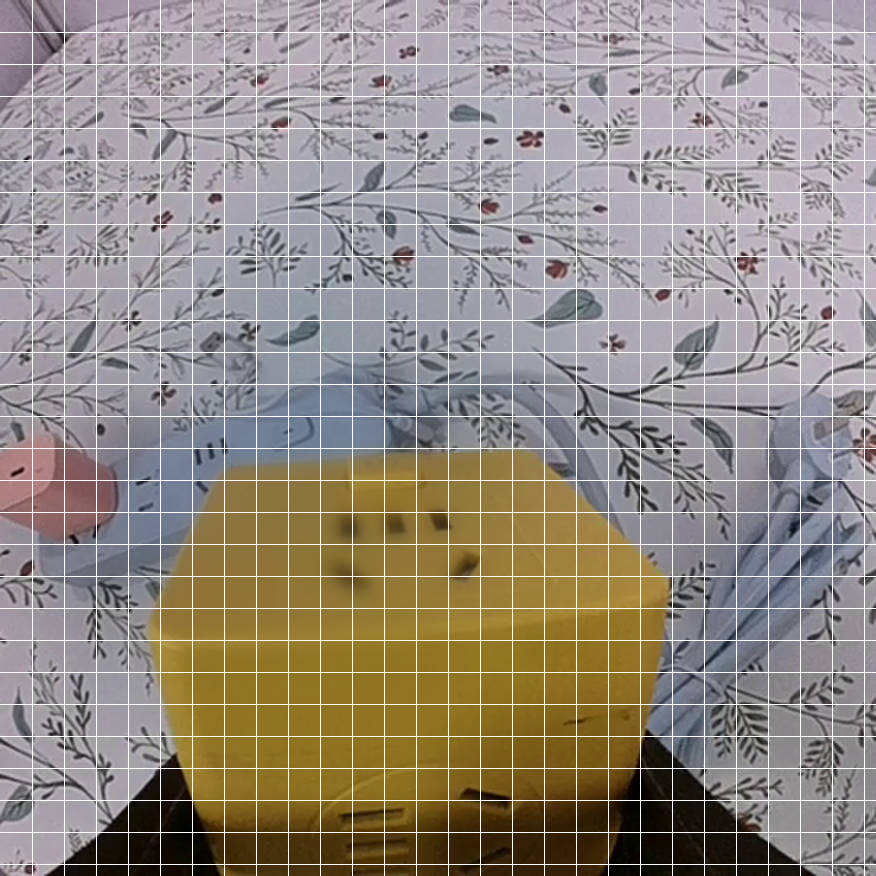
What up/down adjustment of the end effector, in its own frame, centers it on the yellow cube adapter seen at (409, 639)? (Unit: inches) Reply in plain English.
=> Aligning the fingers with the yellow cube adapter seen at (409, 639), as seen in the wrist camera, takes a vertical move of 1.7 in up.
